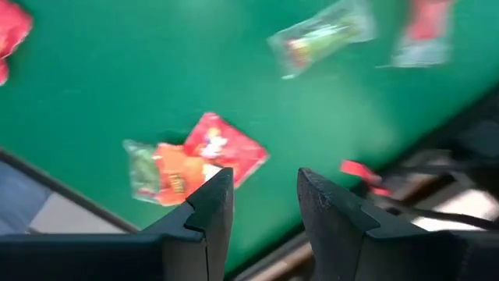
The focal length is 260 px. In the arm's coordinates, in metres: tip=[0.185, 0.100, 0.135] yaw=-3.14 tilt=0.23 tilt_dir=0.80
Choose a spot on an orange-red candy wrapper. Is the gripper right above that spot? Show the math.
Orange-red candy wrapper: at (16, 22)
Where the gripper would land: (285, 83)
Gap right in the image: about -0.238 m
Gap up in the image: about 0.048 m
Image right, in the arm's axes = (cos(yaw), sin(yaw)) = (cos(-3.14), sin(-3.14)) = (-1.000, -0.002)
Image up, in the arm's axes = (-sin(yaw), cos(yaw)) = (0.002, -1.000)
Move = gap right * image right + gap up * image up = -0.238 * (-1.000, -0.002) + 0.048 * (0.002, -1.000) = (0.238, -0.048) m
Goal = tip + move = (0.185, 0.100) + (0.238, -0.048) = (0.423, 0.052) m
Distance to move = sqrt(0.238^2 + (-0.048)^2) = 0.243 m
Lined up (within 0.02 m)? 0.243 >= 0.02, so no
